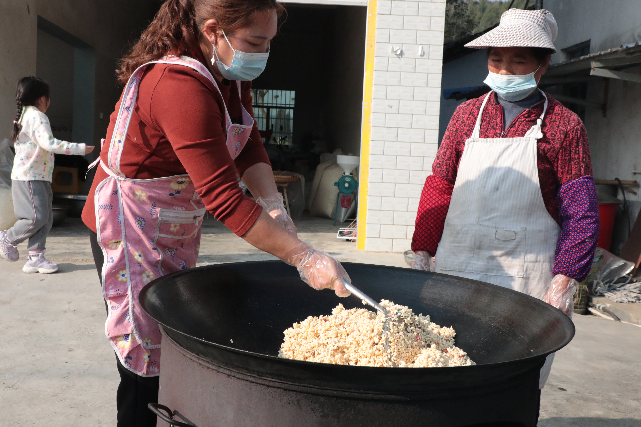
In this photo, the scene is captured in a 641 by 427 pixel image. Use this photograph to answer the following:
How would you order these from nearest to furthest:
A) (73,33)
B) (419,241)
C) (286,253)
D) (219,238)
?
(286,253), (419,241), (219,238), (73,33)

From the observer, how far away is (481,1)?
36.2 m

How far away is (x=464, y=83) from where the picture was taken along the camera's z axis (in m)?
11.2

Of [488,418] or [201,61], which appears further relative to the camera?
[201,61]

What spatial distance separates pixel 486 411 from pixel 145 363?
3.16ft

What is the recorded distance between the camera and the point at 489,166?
6.48 feet

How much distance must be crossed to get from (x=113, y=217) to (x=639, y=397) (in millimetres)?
2768

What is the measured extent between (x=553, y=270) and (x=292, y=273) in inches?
34.3

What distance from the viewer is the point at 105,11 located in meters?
10.2

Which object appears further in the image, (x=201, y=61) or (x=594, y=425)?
(x=594, y=425)

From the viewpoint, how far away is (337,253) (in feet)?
19.4

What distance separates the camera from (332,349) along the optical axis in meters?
1.48

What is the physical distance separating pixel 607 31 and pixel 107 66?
8.33 meters

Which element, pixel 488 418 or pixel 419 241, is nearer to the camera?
pixel 488 418

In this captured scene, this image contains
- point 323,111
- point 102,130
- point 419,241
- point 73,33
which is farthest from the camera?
point 323,111

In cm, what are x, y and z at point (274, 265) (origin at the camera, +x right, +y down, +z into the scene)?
(-15, 17, 183)

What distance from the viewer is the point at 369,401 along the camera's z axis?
1.10 meters

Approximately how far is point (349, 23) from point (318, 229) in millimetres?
5164

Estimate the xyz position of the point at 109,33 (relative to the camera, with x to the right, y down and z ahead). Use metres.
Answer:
(-3.96, -3.37, 10.49)

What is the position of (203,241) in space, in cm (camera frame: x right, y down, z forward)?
(-129, 31, 626)

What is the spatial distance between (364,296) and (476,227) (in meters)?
0.75

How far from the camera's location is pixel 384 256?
5853 mm

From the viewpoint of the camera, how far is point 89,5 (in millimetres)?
9335
